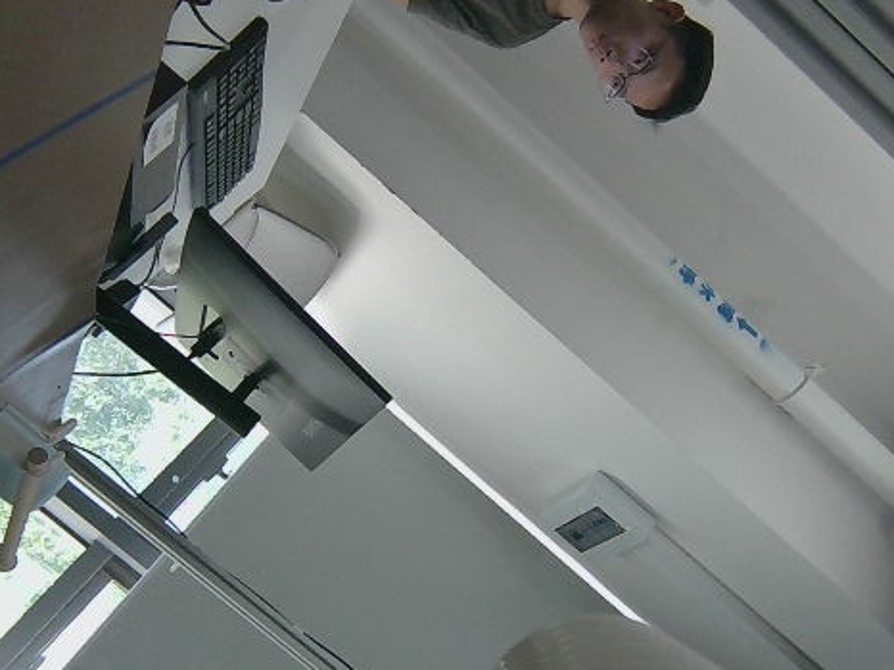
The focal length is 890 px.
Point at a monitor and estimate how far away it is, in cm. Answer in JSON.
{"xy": [265, 350], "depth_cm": 116.2}
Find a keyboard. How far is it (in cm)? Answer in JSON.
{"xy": [227, 89], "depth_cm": 119.2}
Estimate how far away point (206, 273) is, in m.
1.116
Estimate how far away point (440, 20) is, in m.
1.804
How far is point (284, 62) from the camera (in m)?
1.363
